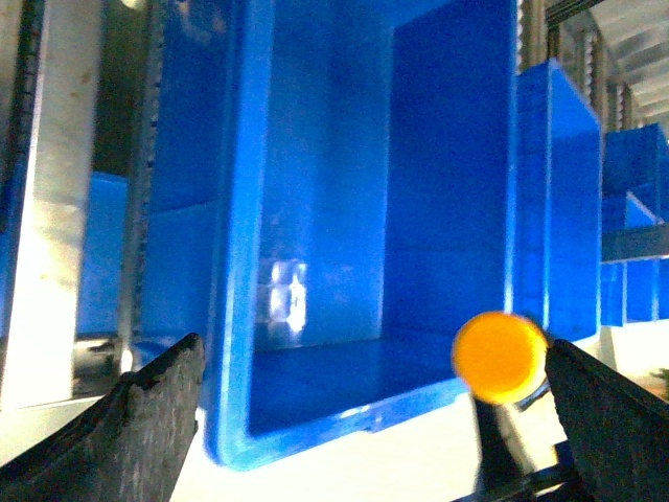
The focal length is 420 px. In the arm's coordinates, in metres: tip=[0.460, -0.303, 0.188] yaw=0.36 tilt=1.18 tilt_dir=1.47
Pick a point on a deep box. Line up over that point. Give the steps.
Deep box: at (313, 208)
Where the gripper would land: (40, 405)
Offset right in the picture ≈ 0.196 m
Offset up in the picture ≈ 0.223 m
Picture right, in the arm's axes = (cos(yaw), sin(yaw)) = (cos(0.36), sin(0.36)) = (0.936, 0.352)
Picture up, in the arm's axes = (-sin(yaw), cos(yaw)) = (-0.352, 0.936)
Move = offset right × picture right + offset up × picture up = 0.196 × (0.936, 0.352) + 0.223 × (-0.352, 0.936) = (0.105, 0.278) m
Target = tip + move = (0.460, -0.303) + (0.105, 0.278) = (0.565, -0.025) m
Distance to move = √(0.105² + 0.278²) = 0.297 m
Lined up already (within 0.02 m)? 0.297 ≥ 0.02, so no
